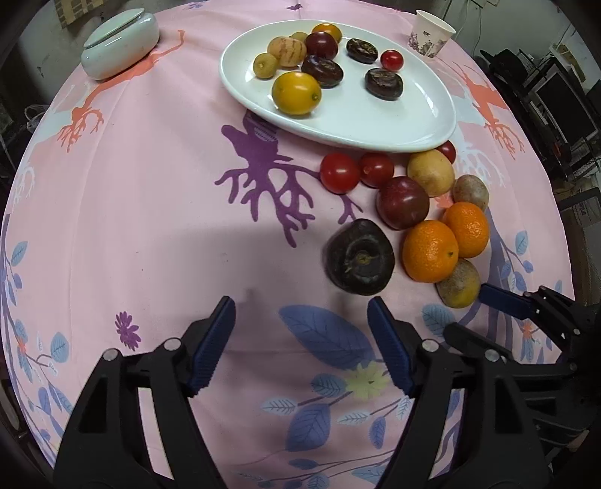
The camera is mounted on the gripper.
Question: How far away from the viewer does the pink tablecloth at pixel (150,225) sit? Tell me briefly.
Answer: Looks like 0.149 m.

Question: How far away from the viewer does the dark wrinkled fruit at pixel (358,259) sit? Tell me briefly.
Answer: Looks like 0.142 m.

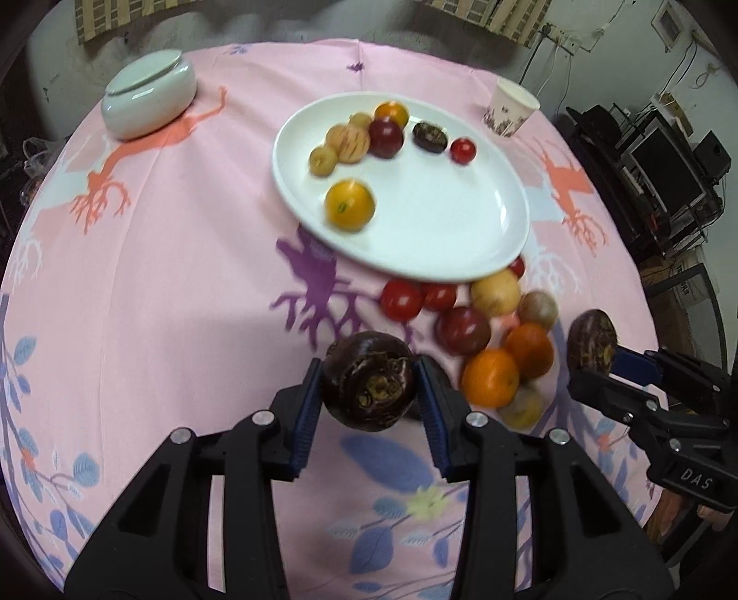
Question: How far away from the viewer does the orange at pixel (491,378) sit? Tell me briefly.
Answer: Looks like 0.174 m.

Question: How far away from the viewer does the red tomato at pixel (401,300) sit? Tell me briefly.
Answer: Looks like 0.195 m.

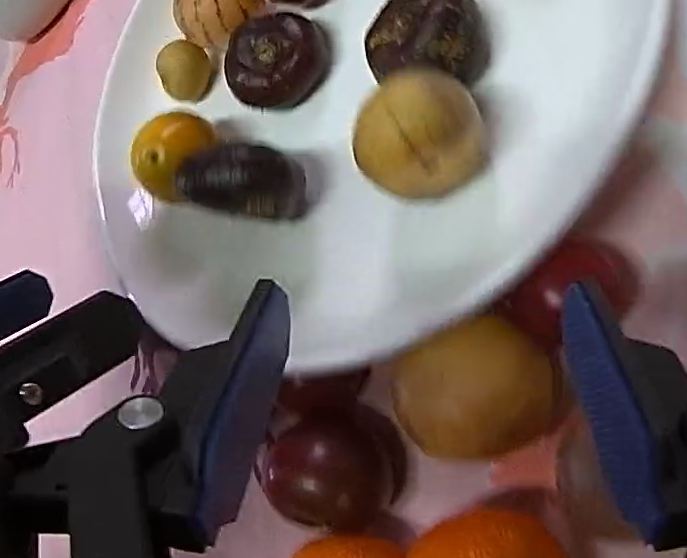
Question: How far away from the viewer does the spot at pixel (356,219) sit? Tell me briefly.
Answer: Looks like 0.213 m.

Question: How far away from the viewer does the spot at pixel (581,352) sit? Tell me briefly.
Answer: Looks like 0.105 m.

